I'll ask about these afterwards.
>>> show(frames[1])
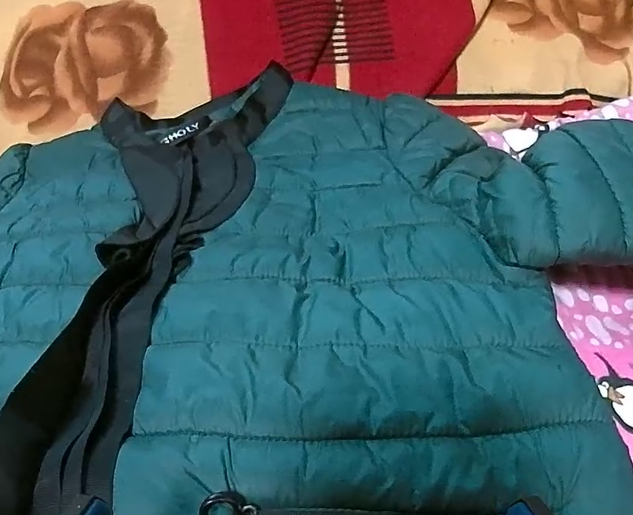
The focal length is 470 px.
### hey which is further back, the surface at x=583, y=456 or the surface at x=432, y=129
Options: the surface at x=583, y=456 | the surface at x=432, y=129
the surface at x=432, y=129

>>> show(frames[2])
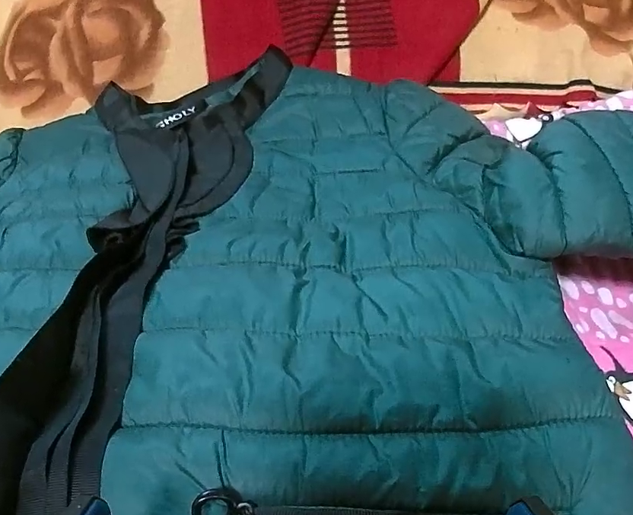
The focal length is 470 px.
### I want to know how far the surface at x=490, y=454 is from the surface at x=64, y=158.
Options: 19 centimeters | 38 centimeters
38 centimeters

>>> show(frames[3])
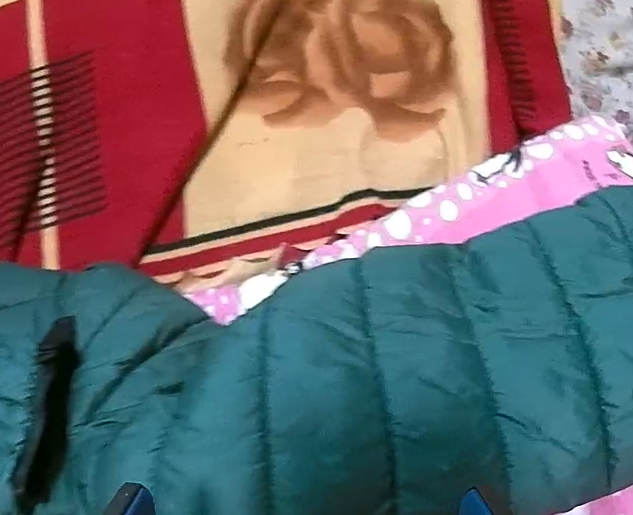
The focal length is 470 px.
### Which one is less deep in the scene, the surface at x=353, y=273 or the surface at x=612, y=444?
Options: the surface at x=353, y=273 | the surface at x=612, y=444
the surface at x=612, y=444

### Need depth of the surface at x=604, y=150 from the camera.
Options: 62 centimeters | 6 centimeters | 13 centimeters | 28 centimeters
28 centimeters

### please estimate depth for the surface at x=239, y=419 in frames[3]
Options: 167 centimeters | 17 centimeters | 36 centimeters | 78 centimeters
17 centimeters

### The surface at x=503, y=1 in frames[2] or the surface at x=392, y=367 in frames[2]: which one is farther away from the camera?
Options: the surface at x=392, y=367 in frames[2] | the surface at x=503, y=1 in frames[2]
the surface at x=503, y=1 in frames[2]

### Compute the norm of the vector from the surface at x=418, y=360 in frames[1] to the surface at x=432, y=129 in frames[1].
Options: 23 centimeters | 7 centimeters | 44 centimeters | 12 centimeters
23 centimeters

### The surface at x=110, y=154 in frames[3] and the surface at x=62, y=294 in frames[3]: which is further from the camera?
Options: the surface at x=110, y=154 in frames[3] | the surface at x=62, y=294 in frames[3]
the surface at x=110, y=154 in frames[3]

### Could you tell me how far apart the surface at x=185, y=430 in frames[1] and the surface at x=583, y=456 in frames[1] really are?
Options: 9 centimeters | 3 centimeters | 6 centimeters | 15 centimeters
15 centimeters

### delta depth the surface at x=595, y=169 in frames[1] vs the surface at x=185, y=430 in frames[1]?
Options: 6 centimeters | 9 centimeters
9 centimeters

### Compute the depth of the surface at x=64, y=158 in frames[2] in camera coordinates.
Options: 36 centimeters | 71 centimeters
36 centimeters

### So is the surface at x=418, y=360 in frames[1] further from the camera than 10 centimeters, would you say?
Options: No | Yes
Yes

